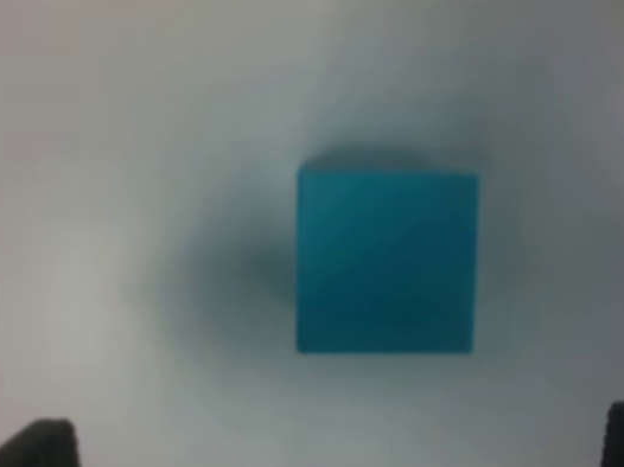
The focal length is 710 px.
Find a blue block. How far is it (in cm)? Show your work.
Pixel: (384, 237)
Edges: (385, 352), (388, 171)
Size in pixels = sqrt((388 - 385)**2 + (352 - 171)**2) = 181 px
True size ~ 4.0 cm
Depth = focal length * true size / size in pixels = 710 * 4.0 / 181 = 15.7 cm
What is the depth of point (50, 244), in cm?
19.6
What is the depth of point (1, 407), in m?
0.20
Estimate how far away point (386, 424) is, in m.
0.20
